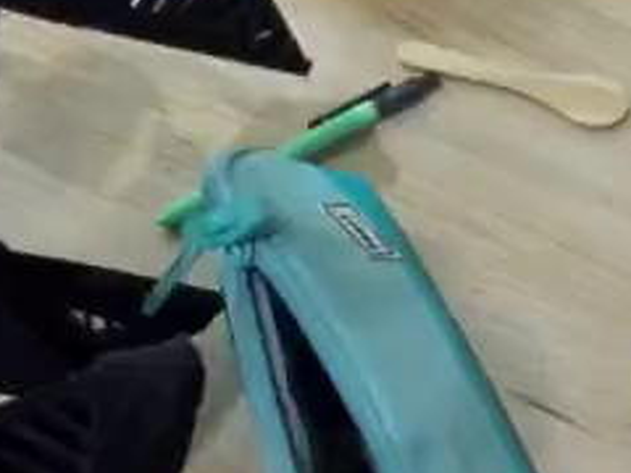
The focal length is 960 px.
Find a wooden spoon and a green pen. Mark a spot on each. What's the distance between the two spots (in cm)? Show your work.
Wooden spoon: at (587, 98), depth ≈ 43.2 cm
Green pen: at (335, 127), depth ≈ 44.1 cm
Gap across the image ≈ 11.5 cm
Depth gap = 44.1 − 43.2 = 0.9 cm
Straight-line distance = √(gap across the image² + depth gap²) = √(11.5² + 0.9²) = 11.5 cm
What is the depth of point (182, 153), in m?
0.459
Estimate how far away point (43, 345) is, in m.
0.318
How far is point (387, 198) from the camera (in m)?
0.436
